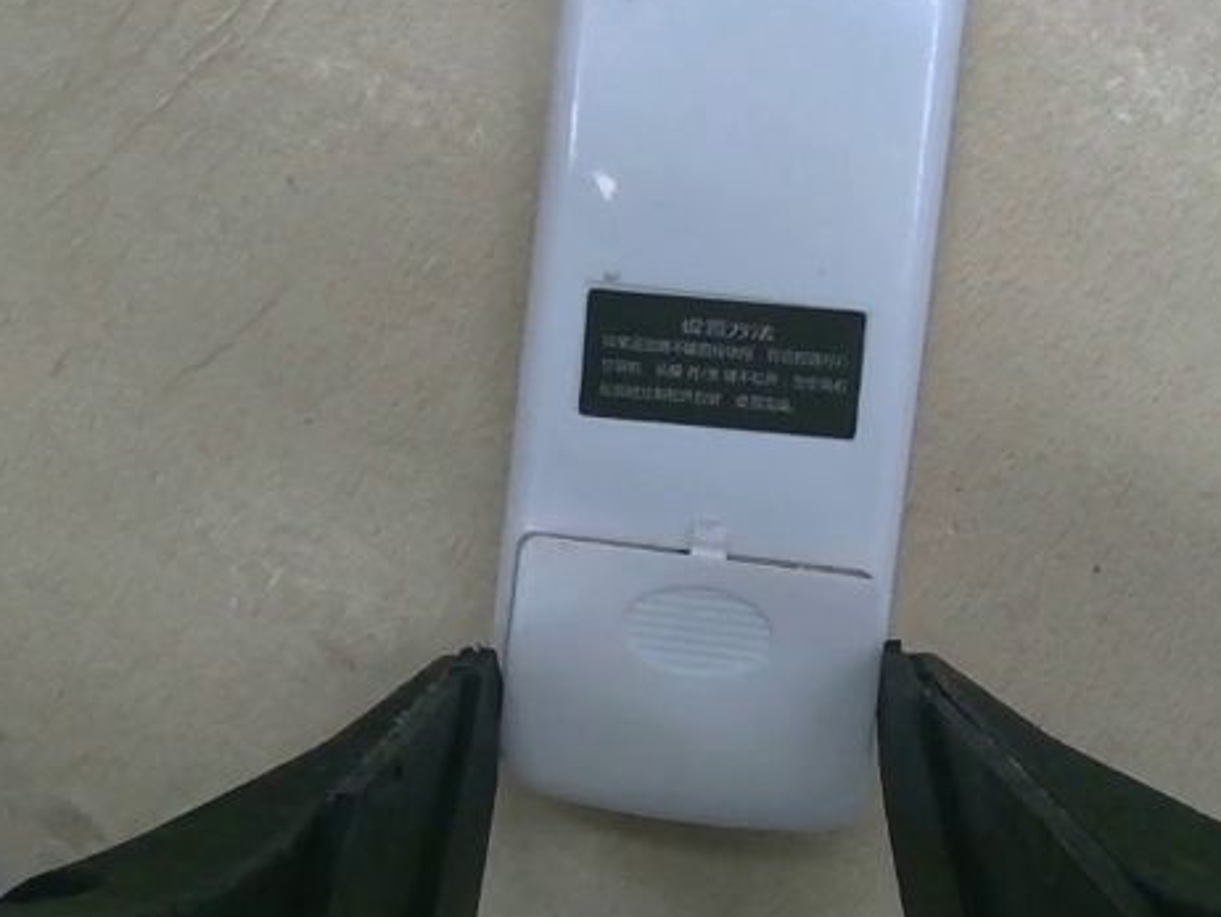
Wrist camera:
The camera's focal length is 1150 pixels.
Range to the black label located at 704,363 in centimeters?
15.2 centimetres
What length does the black label located at 704,363 have in centimeters?
3.6 centimetres
Estimate the black label located at 704,363's real width, not how big it looks in the image. (in centimeters)
1.7 centimetres
